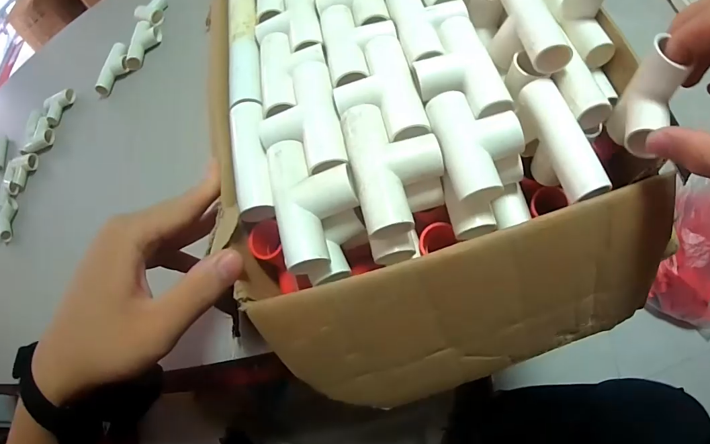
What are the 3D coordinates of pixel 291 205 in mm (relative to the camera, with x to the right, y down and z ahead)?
(-34, -8, 214)

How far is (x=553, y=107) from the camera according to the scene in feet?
0.623

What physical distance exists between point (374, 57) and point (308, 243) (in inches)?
4.59

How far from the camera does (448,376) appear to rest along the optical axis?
0.241 meters

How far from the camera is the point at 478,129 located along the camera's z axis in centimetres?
19.7

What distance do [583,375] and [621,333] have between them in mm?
129

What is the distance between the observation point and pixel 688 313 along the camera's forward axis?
0.663 meters

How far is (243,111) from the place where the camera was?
9.75 inches

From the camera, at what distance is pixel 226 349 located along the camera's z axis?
307mm

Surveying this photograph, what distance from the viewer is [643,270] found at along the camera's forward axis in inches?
7.82

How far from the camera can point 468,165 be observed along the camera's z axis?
19.6 cm

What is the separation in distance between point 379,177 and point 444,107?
0.170 ft

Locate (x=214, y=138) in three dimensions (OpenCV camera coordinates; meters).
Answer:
(-0.094, -0.051, 0.257)

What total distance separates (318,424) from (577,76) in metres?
0.648

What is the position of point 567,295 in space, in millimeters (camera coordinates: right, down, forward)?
(116, 44, 208)

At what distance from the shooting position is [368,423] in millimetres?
673
